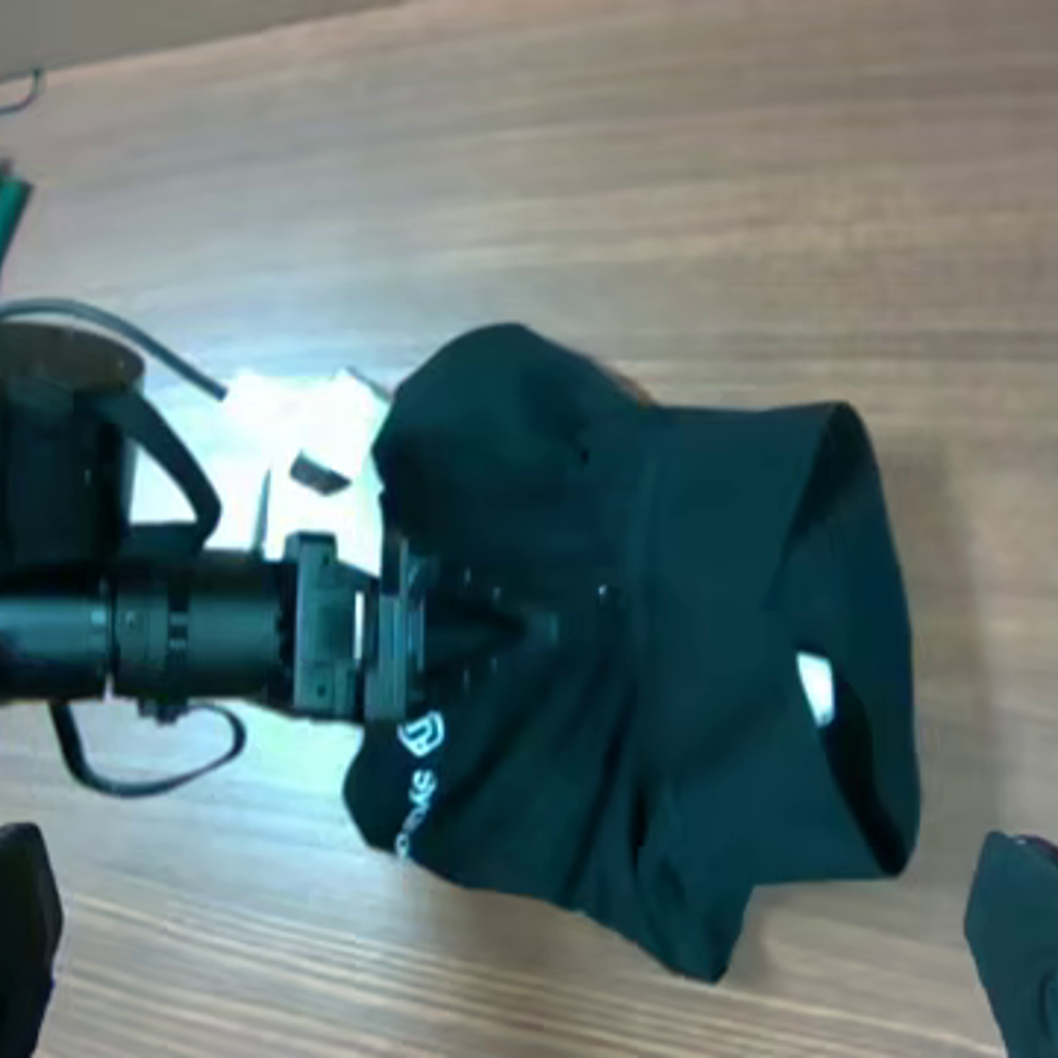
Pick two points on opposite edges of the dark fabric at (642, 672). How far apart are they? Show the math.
Real span ≈ 22.0 cm
Opposite edges: (620, 932), (665, 410)
Span in the image = sqrt((665 - 620)^2 + (932 - 410)^2) = 524 px
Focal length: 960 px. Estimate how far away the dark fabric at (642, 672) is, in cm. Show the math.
Distance = focal length * real span / span in the image = 960 * 22.0 / 524 = 40.3 cm
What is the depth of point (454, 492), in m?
0.432
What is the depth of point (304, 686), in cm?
31.2
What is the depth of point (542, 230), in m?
0.491
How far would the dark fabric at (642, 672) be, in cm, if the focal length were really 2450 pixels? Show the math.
Distance = focal length * real span / span in the image = 2450 * 22.0 / 524 = 102.9 cm
